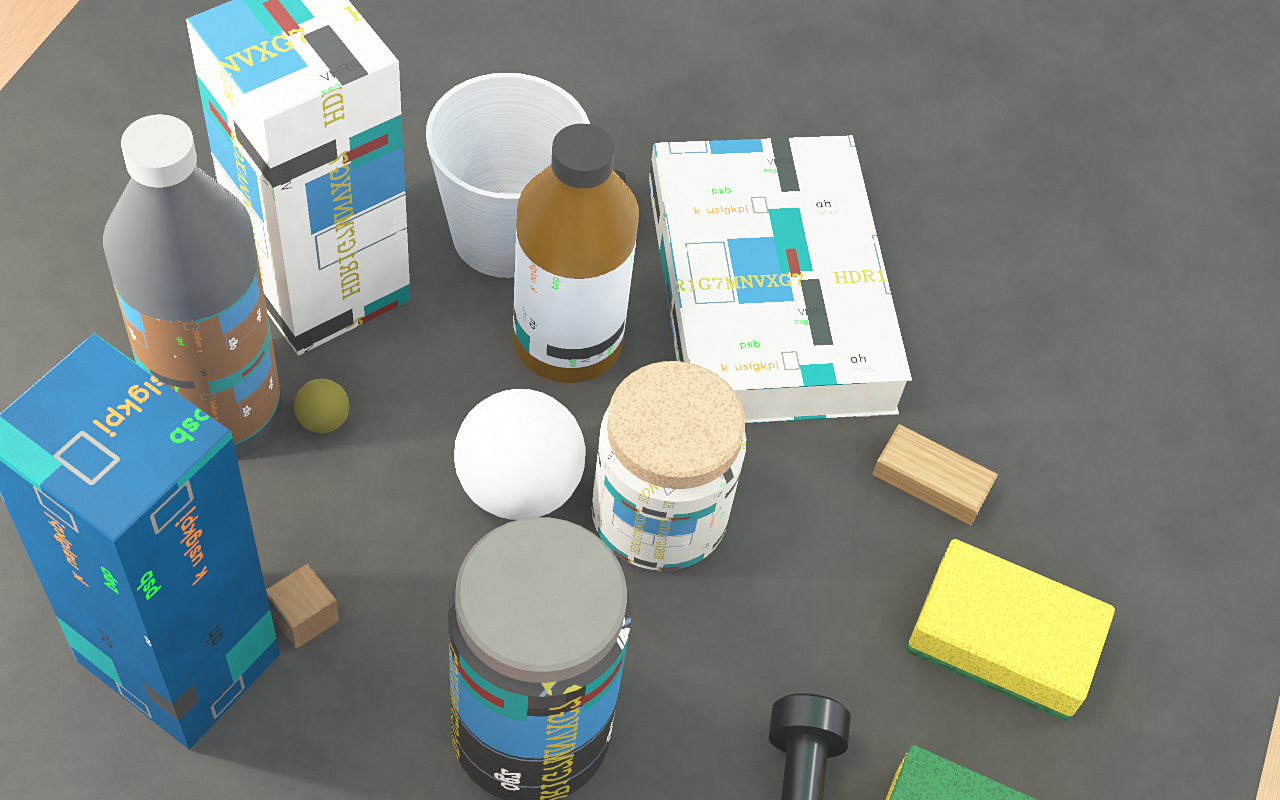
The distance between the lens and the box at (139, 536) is 66.4 cm.
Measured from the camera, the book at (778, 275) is 96.2 cm away.
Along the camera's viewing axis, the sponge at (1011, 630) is 86.0 cm out.
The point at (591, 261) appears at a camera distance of 86.3 cm.
